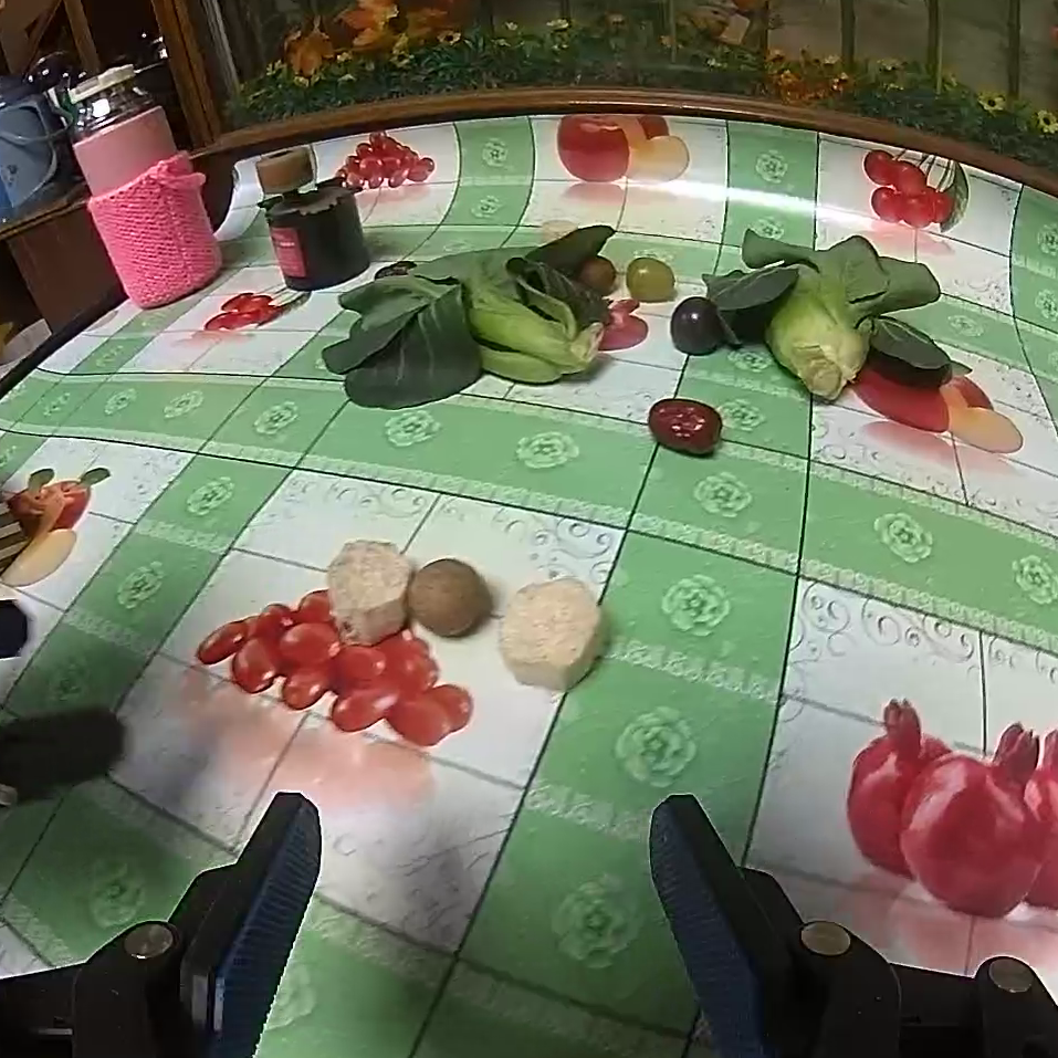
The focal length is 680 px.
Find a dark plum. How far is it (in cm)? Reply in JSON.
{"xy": [697, 324], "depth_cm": 27.3}
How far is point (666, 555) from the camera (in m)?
0.213
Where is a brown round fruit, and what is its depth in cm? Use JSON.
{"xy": [450, 597], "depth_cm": 19.1}
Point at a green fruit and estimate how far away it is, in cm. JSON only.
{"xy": [649, 280], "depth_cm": 31.0}
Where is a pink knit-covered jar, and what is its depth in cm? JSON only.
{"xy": [149, 213], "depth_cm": 35.9}
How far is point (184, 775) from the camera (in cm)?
18.7
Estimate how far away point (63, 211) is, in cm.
107.1
